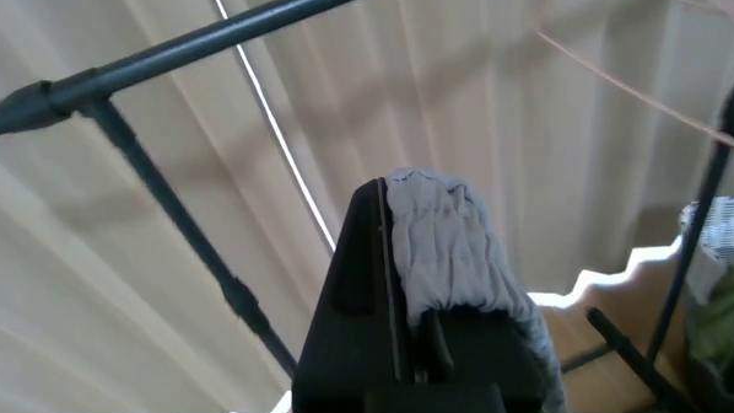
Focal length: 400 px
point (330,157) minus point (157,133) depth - 11.0 centimetres
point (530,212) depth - 98.5 centimetres
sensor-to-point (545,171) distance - 90.9 centimetres
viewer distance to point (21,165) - 60.3 centimetres
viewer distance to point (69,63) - 53.4 centimetres
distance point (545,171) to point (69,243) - 96.6 centimetres
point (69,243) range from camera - 69.8 centimetres
